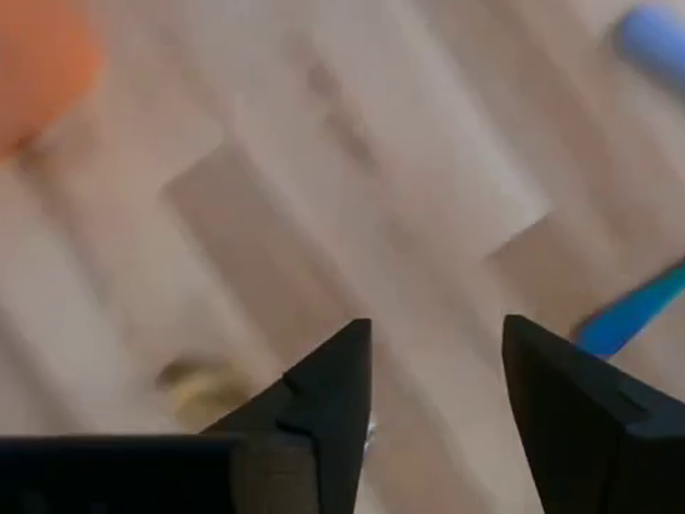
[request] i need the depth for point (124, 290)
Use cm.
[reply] 21.1
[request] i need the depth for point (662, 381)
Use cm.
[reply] 17.6
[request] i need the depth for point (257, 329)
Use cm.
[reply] 20.2
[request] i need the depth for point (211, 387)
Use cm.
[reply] 20.7
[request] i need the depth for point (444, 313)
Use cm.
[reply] 18.9
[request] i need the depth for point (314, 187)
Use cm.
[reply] 19.5
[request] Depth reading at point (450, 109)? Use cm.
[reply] 18.4
